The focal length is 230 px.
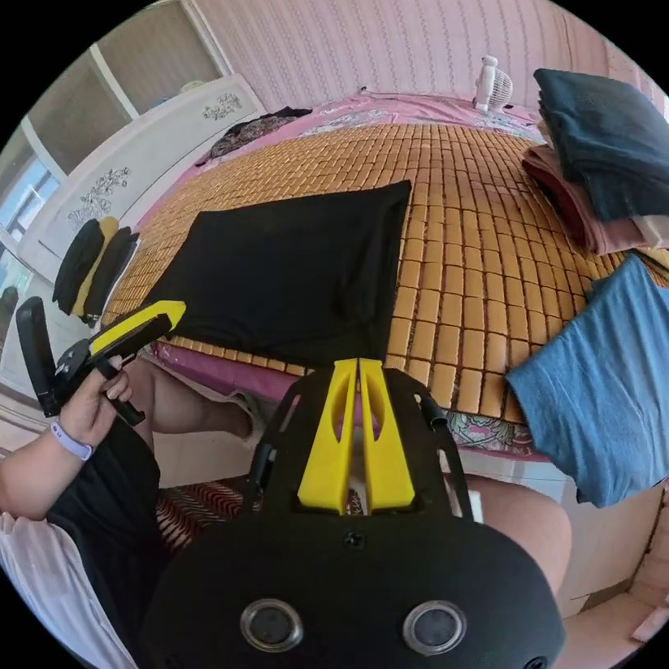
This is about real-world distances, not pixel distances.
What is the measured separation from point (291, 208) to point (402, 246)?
21.3 centimetres

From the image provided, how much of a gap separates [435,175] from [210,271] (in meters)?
0.417

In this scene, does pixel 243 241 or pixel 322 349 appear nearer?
pixel 322 349

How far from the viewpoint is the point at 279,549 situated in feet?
0.121

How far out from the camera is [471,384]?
0.563 ft

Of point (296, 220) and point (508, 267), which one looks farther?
point (296, 220)

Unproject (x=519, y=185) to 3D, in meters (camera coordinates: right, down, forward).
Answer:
(0.325, -0.285, 0.281)

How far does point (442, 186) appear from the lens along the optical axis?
12.00 inches

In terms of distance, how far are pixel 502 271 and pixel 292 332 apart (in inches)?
9.76

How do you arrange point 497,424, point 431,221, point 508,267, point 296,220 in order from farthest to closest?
point 296,220, point 431,221, point 508,267, point 497,424

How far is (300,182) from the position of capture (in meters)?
0.434

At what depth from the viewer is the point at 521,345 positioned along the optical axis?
0.171 m

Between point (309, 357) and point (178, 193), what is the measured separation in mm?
1117

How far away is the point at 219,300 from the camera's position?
11.82 inches

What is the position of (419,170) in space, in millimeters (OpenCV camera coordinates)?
(150, -312, 351)

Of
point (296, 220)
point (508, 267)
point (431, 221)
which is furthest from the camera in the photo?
point (296, 220)

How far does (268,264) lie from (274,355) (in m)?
0.137

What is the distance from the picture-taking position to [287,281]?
27.7 centimetres

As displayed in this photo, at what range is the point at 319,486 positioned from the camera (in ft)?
0.187

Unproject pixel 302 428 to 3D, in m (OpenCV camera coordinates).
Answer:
(-0.012, 0.033, 0.077)

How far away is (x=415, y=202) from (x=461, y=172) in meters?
0.154

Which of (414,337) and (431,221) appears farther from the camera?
(431,221)

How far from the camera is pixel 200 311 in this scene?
304 millimetres
